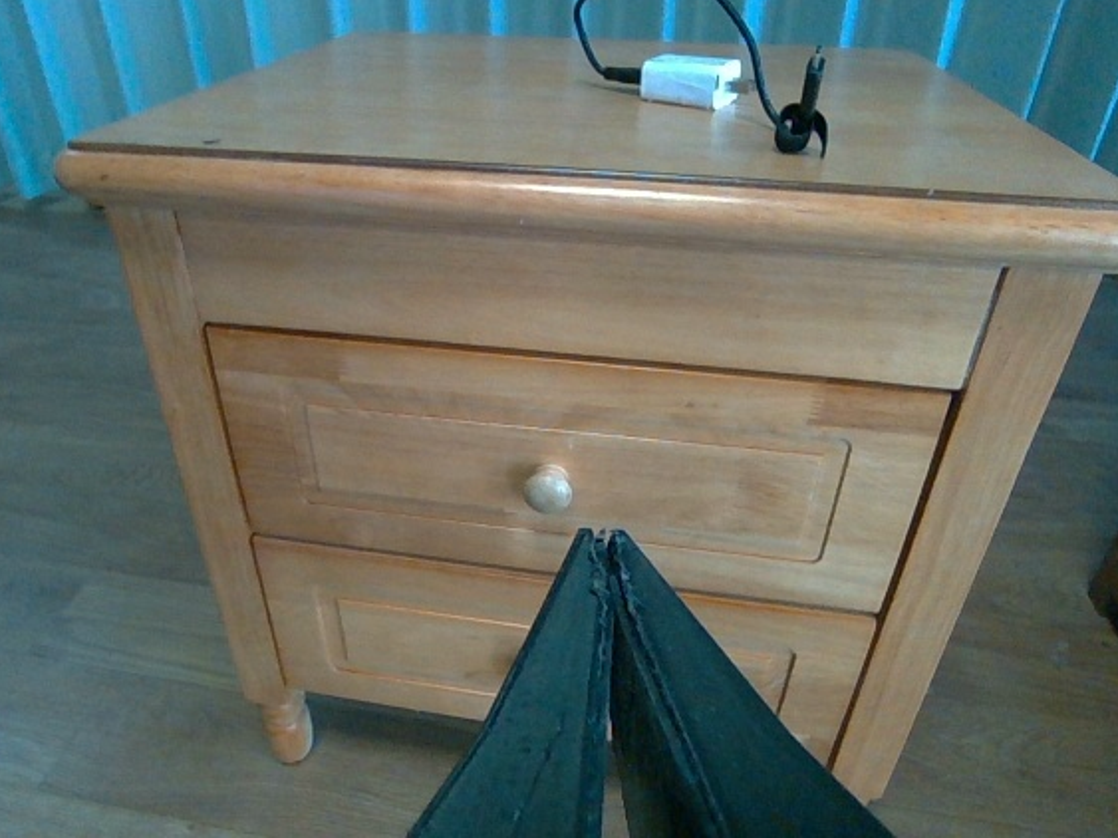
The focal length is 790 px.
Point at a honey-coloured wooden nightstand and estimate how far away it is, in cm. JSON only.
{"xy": [576, 282], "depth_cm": 36.1}
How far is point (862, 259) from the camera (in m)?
0.331
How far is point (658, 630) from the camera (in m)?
0.079
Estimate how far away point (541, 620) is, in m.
0.081
